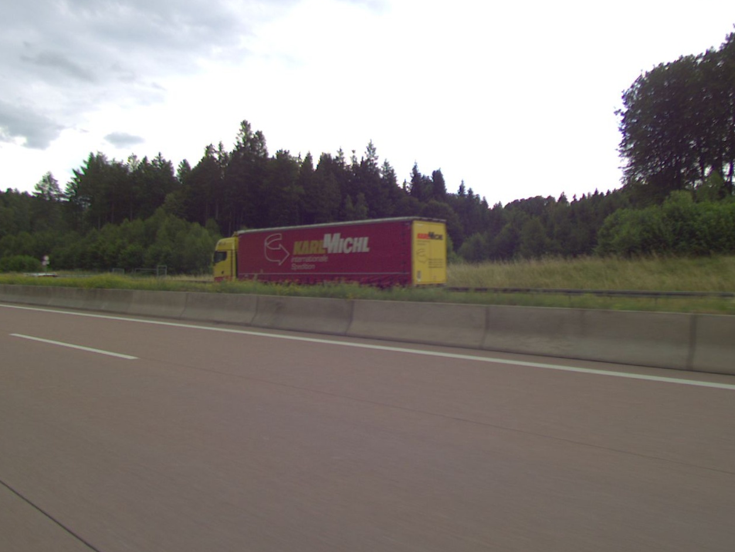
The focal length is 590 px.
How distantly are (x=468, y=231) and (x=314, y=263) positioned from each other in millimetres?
8931

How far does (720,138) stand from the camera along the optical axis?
7722 centimetres

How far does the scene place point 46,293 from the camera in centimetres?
2534

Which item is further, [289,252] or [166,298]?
[289,252]

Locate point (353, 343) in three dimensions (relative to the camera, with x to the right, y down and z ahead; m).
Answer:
(-0.27, 1.27, 11.34)

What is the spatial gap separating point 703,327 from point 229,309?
38.6ft

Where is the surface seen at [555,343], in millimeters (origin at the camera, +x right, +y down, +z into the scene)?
(3168, 1109, 9771)

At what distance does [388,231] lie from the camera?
27.5 metres

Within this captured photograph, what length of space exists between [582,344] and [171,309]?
42.6ft

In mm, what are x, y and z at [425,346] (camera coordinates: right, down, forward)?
(1097, 1279, 11001)

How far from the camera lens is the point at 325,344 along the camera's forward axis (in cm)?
1138

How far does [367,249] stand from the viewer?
28483 mm

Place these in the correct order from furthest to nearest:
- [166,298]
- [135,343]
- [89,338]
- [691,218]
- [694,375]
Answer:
[691,218] → [166,298] → [89,338] → [135,343] → [694,375]

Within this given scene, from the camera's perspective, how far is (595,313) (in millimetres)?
9448

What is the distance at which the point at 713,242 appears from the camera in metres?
32.9

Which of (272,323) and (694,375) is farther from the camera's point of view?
(272,323)

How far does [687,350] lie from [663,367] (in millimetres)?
468

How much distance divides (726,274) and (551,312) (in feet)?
76.7

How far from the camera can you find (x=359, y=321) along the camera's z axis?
13.0 m

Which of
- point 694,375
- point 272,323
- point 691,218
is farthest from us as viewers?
point 691,218

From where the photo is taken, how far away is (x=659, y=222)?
34.6 m

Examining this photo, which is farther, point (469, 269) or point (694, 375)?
point (469, 269)

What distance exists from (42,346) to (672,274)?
29.4 metres
